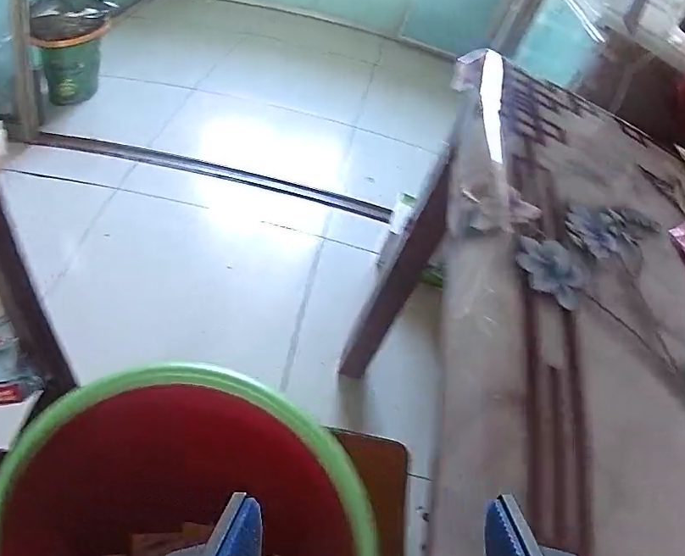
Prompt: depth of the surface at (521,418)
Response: Roughly 27.2 cm

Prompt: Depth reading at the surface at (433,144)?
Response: Roughly 186.1 cm

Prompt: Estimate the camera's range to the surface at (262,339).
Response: Roughly 115.1 cm

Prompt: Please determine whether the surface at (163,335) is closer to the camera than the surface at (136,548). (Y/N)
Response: N

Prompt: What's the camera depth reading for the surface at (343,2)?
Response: Roughly 233.1 cm

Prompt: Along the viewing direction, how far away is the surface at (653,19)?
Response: Roughly 91.5 cm

